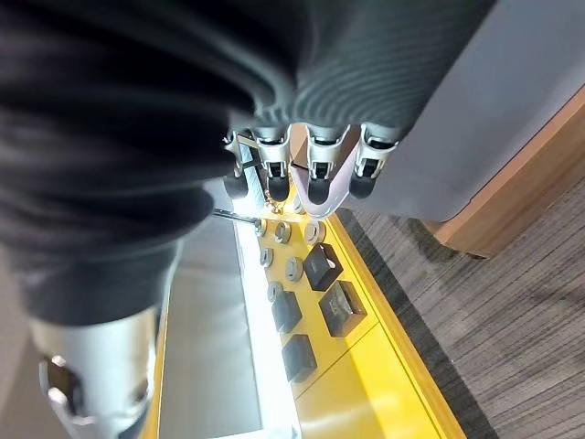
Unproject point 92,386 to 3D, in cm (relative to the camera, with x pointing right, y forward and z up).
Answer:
(-5.0, 7.7, -4.1)

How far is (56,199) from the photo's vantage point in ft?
0.202

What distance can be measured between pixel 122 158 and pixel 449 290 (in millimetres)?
804

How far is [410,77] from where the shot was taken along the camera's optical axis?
0.083m

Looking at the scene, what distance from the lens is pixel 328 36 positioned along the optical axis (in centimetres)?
6.6

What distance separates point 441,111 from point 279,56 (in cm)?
40.2

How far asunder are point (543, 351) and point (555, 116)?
1.357 ft

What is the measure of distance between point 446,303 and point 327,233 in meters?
0.349

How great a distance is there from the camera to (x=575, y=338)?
488 mm

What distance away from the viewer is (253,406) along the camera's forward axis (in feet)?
3.682

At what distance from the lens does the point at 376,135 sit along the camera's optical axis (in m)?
0.129

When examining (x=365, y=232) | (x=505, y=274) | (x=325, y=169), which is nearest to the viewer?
(x=325, y=169)

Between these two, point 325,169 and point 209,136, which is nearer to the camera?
point 209,136

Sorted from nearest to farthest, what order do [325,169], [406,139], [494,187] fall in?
[325,169]
[406,139]
[494,187]

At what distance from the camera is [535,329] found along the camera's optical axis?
1.783 ft

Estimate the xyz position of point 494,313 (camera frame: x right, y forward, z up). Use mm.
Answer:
(459, 611, -168)

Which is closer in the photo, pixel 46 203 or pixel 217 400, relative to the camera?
pixel 46 203

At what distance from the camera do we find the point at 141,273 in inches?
2.94

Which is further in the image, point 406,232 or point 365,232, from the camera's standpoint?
point 365,232

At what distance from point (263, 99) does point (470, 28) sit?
5.4 cm

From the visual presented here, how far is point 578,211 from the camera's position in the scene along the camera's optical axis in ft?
1.679

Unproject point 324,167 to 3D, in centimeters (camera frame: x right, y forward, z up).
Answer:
(2.6, 16.2, 3.7)

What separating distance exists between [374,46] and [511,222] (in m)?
0.659
